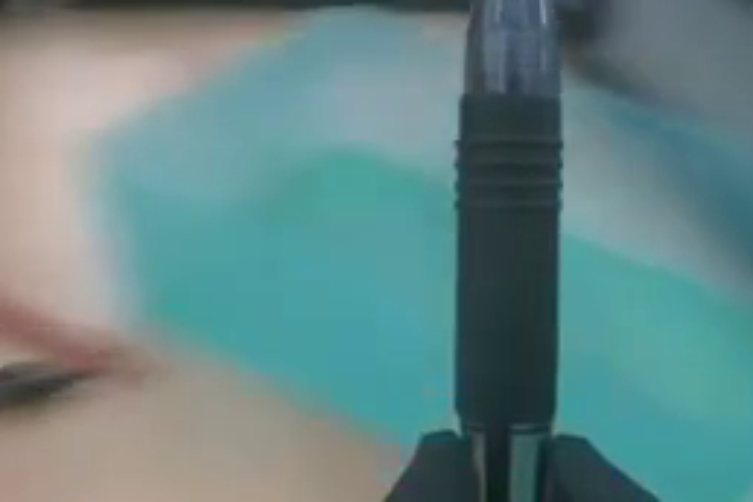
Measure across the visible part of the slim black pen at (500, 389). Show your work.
True size ≈ 1.0 cm
Edge pixels: (456, 389), (555, 389)
Apparent size = 555 − 456 = 99 px
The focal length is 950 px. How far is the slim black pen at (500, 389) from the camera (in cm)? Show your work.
Depth = focal length × true size ÷ apparent size = 950 × 1.0 ÷ 99 = 9.6 cm
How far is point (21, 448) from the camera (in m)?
0.31
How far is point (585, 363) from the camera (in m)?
0.38
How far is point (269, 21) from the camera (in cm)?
59.8
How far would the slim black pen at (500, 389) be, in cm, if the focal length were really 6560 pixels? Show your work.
Depth = focal length × true size ÷ apparent size = 6560 × 1.0 ÷ 99 = 66.3 cm
